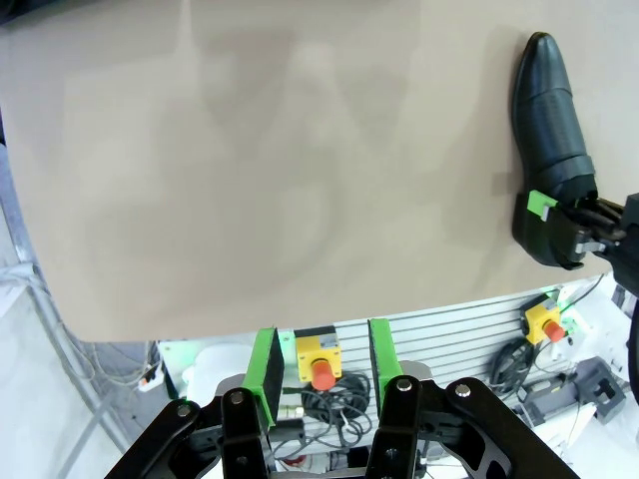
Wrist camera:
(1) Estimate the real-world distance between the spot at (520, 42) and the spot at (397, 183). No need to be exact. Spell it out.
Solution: twenty-three centimetres
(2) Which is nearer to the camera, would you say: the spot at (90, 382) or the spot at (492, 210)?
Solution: the spot at (492, 210)
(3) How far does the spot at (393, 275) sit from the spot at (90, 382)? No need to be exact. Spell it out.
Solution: one hundred ninety-six centimetres
